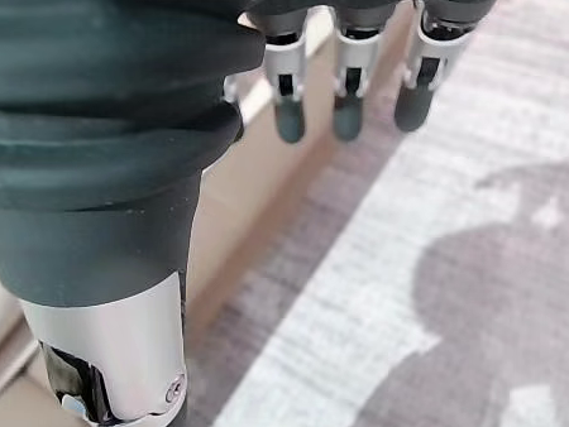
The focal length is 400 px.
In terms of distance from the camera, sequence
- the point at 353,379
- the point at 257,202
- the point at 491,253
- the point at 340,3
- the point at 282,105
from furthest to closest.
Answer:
the point at 491,253 → the point at 353,379 → the point at 257,202 → the point at 282,105 → the point at 340,3

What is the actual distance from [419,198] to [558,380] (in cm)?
29.1

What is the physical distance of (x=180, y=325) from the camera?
0.07 m

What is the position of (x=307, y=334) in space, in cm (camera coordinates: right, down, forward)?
(3.1, 16.0, 51.9)

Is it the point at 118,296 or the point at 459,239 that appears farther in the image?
the point at 459,239

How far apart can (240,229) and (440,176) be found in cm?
37.0

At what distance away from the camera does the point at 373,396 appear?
1.548 ft

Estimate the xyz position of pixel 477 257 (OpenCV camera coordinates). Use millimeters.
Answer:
(268, 61, 551)

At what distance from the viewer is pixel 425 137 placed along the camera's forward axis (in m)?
0.67

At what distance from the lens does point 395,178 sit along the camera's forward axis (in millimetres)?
632

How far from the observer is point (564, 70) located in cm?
71.4

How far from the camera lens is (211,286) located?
0.39 m

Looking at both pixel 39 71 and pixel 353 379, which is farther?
pixel 353 379

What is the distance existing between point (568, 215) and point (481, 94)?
25.8cm

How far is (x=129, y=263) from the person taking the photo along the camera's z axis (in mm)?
60

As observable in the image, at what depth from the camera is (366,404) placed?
46.8 cm

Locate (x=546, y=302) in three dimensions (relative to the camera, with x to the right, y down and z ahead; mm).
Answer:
(338, 115, 507)

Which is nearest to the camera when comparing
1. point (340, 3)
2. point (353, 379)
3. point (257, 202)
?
point (340, 3)

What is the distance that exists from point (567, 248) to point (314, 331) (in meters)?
0.36

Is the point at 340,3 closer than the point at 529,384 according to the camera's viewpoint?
Yes

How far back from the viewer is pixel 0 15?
0.143ft

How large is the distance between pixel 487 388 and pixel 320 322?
212 mm

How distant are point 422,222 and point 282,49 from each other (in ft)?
1.59
